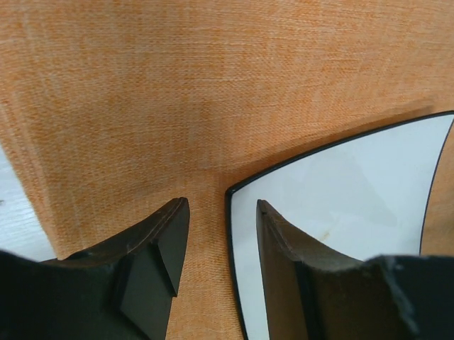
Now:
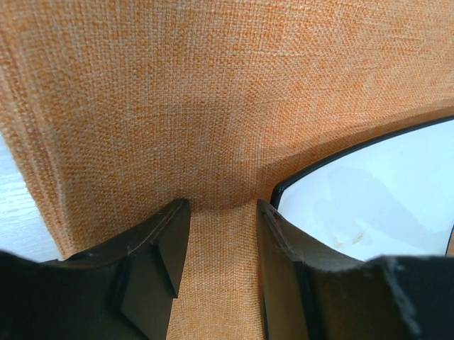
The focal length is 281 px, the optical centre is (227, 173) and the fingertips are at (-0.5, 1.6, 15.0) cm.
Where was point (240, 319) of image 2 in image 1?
[216, 308]
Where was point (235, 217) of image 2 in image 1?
[202, 215]
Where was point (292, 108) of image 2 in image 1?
[246, 122]
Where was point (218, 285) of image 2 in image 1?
[193, 277]
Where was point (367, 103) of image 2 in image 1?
[318, 114]
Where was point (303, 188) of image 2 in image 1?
[267, 185]
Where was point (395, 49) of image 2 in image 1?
[335, 69]
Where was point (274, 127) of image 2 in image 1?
[232, 139]
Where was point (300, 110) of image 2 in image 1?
[253, 123]
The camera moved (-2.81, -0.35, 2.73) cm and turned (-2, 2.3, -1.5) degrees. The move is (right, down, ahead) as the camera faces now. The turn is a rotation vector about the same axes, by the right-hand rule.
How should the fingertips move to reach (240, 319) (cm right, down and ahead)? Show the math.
Match in image 1: (216, 308)
Lens distortion: small
Corrected for the turn = (216, 308) rotated by (2, -2.3, 1.5) degrees = (202, 296)
Shift in x = 202 - 240 = -38 px
Pixels from centre = 202 - 227 = -25 px
Depth = (focal length * move right - pixels from centre * move ahead) / shift = (281 * (-2.81) - (-25) * 2.73) / (-38) = (-789.61 - (-68.25)) / (-38) = -721.36 / (-38) = 19.0 cm
Right of the camera = (x - centre x) * depth / focal length = (240 - 227) * 19.0 / 281 = 0.9 cm
Down from the camera = (y - centre y) * depth / focal length = (319 - 173) * 19.0 / 281 = 9.9 cm
Offset = (right, down, depth) - fingertips = (0.9, 9.9, 19.0) - (-0.5, 1.6, 15.0) = (1.4, 8.3, 4.0) cm
Would closing now pinch that exact spot? no
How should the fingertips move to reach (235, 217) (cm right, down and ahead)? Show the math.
Match in image 1: (202, 215)
Lens distortion: small
Corrected for the turn = (202, 215) rotated by (2, -2.3, 1.5) degrees = (190, 204)
Shift in x = 190 - 235 = -45 px
Pixels from centre = 190 - 227 = -37 px
Depth = (focal length * move right - pixels from centre * move ahead) / shift = (281 * (-2.81) - (-37) * 2.73) / (-45) = (-789.61 - (-101.01)) / (-45) = -688.6 / (-45) = 15.3 cm
Right of the camera = (x - centre x) * depth / focal length = (235 - 227) * 15.3 / 281 = 0.4 cm
Down from the camera = (y - centre y) * depth / focal length = (217 - 173) * 15.3 / 281 = 2.4 cm
Offset = (right, down, depth) - fingertips = (0.4, 2.4, 15.3) - (-0.5, 1.6, 15.0) = (0.9, 0.8, 0.3) cm
Would closing now pinch that exact spot? yes
